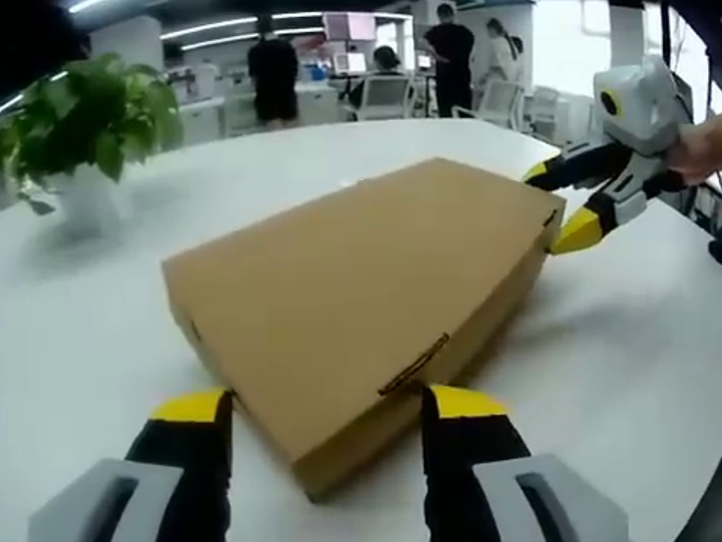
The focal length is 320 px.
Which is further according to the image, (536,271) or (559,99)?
(559,99)

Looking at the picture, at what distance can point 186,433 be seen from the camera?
2.98 inches

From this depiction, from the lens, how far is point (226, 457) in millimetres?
79

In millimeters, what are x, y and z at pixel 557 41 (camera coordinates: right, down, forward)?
(3323, -3545, 3406)

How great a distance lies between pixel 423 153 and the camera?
0.67 meters

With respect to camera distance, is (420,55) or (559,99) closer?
(420,55)

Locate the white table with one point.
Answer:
(29, 344)

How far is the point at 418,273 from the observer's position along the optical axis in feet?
0.52

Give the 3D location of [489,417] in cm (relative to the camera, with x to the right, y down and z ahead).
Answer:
(4.2, 4.7, 8.9)

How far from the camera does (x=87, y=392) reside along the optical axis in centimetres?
17.7

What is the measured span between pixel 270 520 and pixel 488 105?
118.58 inches

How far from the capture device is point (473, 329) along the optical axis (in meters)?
0.15

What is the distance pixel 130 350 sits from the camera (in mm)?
222

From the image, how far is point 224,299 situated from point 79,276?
1.163 feet

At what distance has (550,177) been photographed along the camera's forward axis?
0.26 meters

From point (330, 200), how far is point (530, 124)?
4.80 m

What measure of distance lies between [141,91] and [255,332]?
470 mm

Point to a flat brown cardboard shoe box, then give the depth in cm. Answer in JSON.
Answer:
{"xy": [365, 302], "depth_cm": 14.2}

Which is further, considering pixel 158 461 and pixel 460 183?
pixel 460 183
